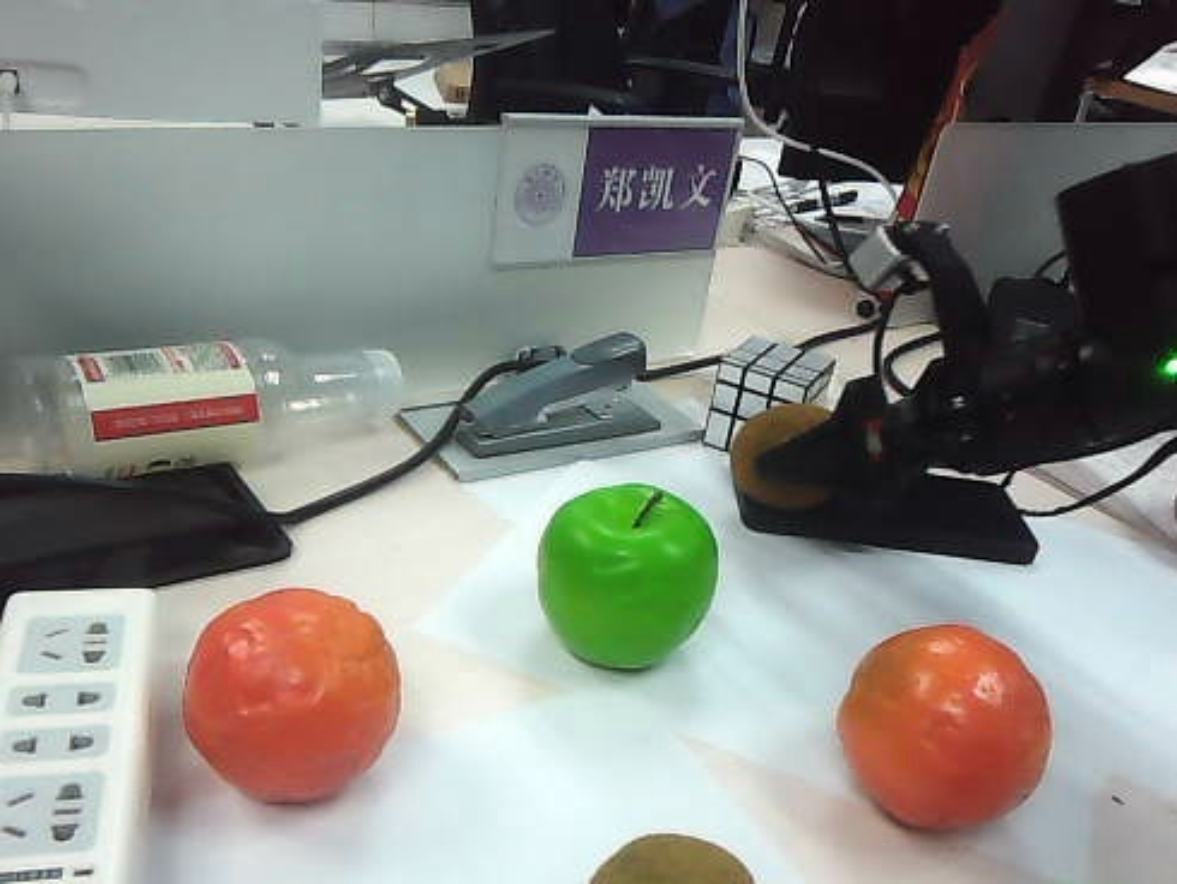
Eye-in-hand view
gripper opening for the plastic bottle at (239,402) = 6 cm.
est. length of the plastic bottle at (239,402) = 20 cm.
